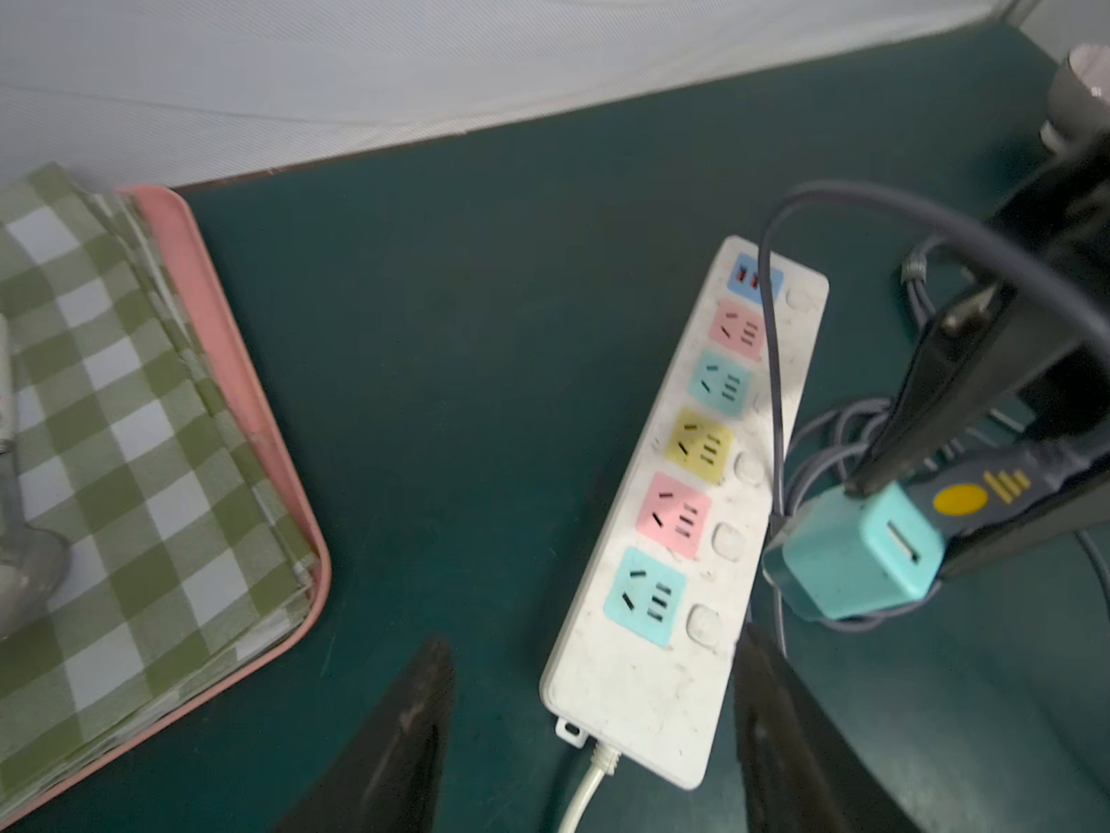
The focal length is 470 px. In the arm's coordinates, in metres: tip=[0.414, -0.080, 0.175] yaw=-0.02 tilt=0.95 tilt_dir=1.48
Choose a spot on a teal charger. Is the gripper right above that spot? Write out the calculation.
Teal charger: at (853, 550)
Where the gripper would land: (541, 662)
Gap right in the image: about 0.086 m
Gap up in the image: about 0.029 m
Image right, in the arm's axes = (cos(yaw), sin(yaw)) = (cos(-0.02), sin(-0.02)) = (1.000, -0.020)
Image up, in the arm's axes = (-sin(yaw), cos(yaw)) = (0.020, 1.000)
Move = gap right * image right + gap up * image up = 0.086 * (1.000, -0.020) + 0.029 * (0.020, 1.000) = (0.087, 0.027) m
New position = tip + move = (0.414, -0.080) + (0.087, 0.027) = (0.501, -0.053) m
Length of the move = sqrt(0.087^2 + 0.027^2) = 0.091 m
Lined up (within 0.02 m)? 0.091 >= 0.02, so no
